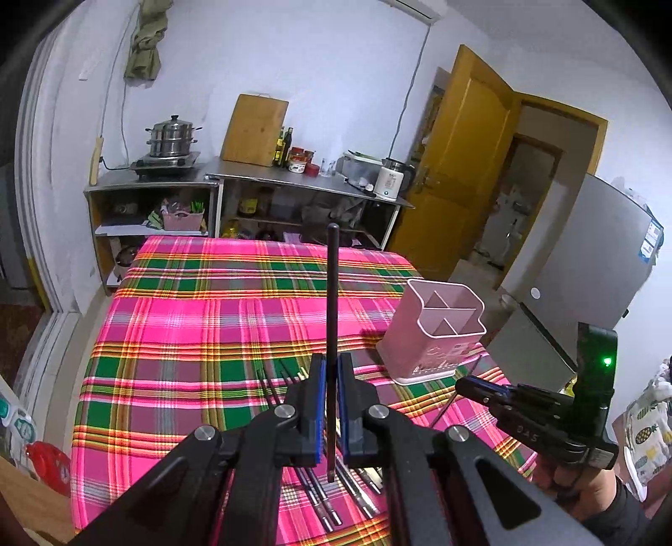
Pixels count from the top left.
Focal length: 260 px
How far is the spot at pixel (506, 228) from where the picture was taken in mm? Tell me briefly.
Somewhere near 3374 millimeters.
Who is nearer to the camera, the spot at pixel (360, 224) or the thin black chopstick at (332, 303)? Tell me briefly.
Pretty sure it's the thin black chopstick at (332, 303).
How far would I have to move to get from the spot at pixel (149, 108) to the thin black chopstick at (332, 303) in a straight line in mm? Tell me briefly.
The distance is about 1792 millimeters.
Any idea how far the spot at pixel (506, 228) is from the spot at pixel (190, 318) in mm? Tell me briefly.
They're about 4392 millimeters apart.
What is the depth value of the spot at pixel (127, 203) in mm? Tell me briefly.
It's about 1002 millimeters away.
